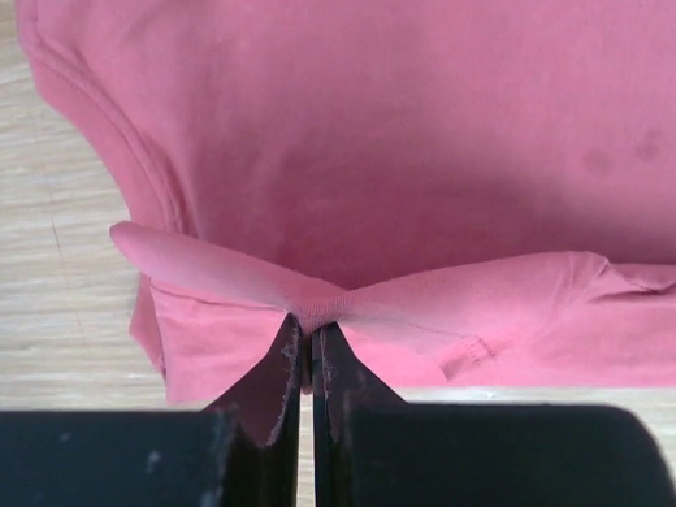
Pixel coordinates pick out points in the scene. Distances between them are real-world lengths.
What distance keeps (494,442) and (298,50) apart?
23.6cm

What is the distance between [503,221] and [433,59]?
87mm

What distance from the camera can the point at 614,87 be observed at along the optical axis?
0.23 meters

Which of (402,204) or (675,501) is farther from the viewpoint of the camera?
(402,204)

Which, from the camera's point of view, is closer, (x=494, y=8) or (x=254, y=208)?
(x=494, y=8)

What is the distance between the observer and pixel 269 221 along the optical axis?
0.28 meters

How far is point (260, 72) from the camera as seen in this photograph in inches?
9.74

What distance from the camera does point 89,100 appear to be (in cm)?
26.6

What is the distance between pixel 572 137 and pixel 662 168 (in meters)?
0.04

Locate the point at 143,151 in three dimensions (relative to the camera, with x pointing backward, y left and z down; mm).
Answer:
(-274, 106, -55)

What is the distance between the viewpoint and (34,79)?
0.27 meters

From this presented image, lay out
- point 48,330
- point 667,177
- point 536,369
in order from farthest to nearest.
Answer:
point 48,330 → point 536,369 → point 667,177

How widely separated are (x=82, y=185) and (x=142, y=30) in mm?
97

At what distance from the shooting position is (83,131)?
0.27 m

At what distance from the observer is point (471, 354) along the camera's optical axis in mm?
250

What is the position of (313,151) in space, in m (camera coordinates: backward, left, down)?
(-0.261, 0.012, -0.052)

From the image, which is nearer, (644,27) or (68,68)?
(644,27)

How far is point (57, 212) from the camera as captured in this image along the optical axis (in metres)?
0.30

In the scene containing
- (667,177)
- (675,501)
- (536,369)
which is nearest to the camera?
(675,501)

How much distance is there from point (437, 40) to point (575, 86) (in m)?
0.07

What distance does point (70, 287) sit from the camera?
32.4 centimetres

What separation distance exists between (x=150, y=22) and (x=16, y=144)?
0.11 m

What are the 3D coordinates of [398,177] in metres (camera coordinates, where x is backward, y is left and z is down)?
(-0.260, -0.031, -0.038)
